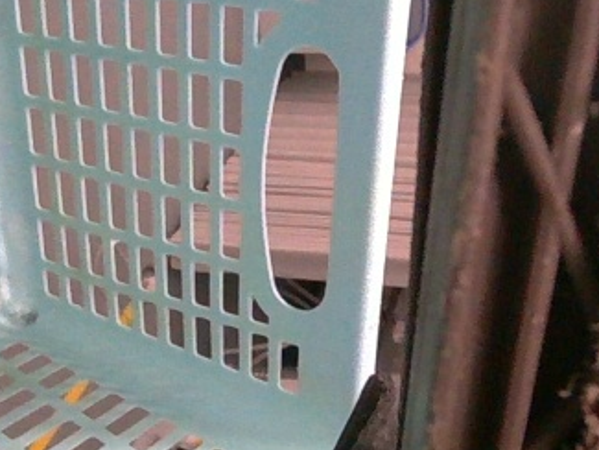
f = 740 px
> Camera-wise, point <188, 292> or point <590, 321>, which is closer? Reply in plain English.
Closer: point <590, 321>
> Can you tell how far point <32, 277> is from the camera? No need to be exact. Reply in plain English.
0.39 m or so.
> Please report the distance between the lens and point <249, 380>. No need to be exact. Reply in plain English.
It's 0.33 m away.
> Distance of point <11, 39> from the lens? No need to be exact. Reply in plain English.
Maybe 0.37 m.
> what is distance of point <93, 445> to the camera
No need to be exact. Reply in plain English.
The depth is 0.33 m.
